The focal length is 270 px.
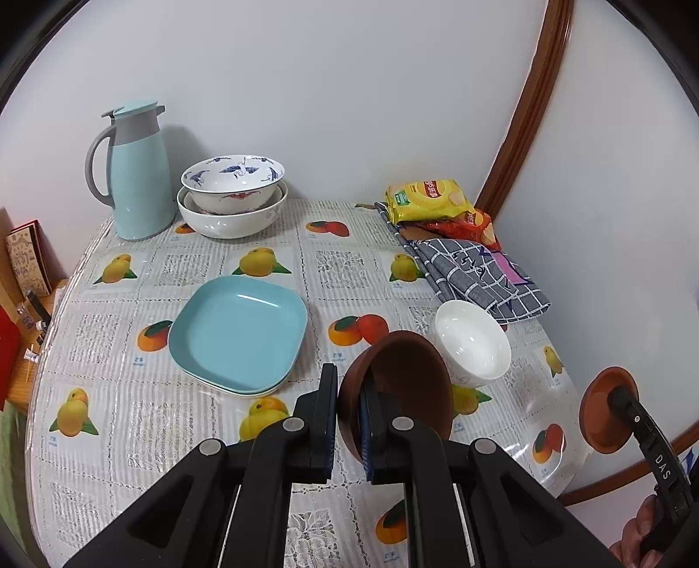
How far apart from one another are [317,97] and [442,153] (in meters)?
0.339

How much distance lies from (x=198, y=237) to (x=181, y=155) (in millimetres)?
201

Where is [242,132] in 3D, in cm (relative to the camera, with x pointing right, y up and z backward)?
(-19.9, 33.6, -42.0)

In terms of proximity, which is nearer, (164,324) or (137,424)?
(137,424)

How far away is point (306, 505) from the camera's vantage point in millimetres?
196

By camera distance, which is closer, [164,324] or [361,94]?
[164,324]

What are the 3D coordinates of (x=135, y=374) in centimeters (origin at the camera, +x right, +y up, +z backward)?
(-23.8, -8.0, -22.9)

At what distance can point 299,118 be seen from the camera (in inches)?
17.10

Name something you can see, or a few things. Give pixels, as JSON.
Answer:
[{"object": "table", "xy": [109, 437]}]

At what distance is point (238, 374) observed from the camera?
25.8cm

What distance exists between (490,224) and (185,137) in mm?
681

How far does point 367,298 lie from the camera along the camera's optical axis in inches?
15.44

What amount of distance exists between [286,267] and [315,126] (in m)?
0.313

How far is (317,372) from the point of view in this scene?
297mm

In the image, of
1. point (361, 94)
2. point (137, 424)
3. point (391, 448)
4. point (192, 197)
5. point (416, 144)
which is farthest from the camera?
point (416, 144)

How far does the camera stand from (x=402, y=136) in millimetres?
515

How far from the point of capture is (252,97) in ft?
1.222

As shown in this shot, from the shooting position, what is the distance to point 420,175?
0.603 meters
